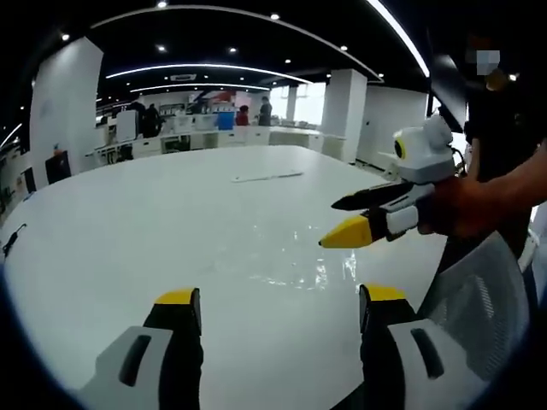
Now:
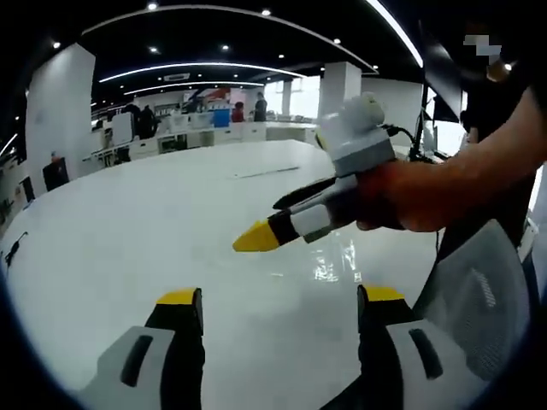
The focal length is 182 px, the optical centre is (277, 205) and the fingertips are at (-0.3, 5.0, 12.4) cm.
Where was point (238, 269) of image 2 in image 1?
[238, 271]
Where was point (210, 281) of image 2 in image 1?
[210, 282]
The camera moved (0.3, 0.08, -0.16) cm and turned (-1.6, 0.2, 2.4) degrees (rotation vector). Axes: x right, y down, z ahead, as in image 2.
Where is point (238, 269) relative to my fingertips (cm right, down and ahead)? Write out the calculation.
In image 1: (238, 271)
Lens distortion: small
Without the rotation = (238, 271) rotated by (1.6, -0.2, -2.4) degrees = (240, 267)
Shift in x = 240 - 238 = 2 px, too small to triangulate
Depth by eye ≈ 26.0 cm
Right of the camera ≈ -6.1 cm
Down from the camera ≈ 9.8 cm
Offset = (right, down, depth) - fingertips = (-6.1, 9.8, 26.0) - (-0.3, 5.0, 12.4) = (-5.8, 4.8, 13.6) cm
Would closing now pinch that exact spot? no
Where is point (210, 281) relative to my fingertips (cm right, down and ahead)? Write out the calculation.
In image 1: (210, 282)
Lens distortion: too large to triangulate
Depth by eye ≈ 23.4 cm
Right of the camera ≈ -9.8 cm
Down from the camera ≈ 11.0 cm
Offset = (right, down, depth) - fingertips = (-9.8, 11.0, 23.4) - (-0.3, 5.0, 12.4) = (-9.5, 6.0, 11.0) cm
Would closing now pinch that exact spot? no
